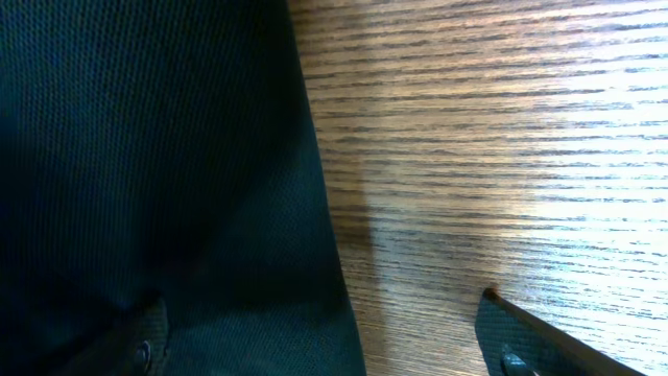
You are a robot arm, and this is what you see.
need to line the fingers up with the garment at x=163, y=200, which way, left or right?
left
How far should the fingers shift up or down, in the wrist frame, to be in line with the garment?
up: 0.034 m
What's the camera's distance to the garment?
approximately 0.083 m
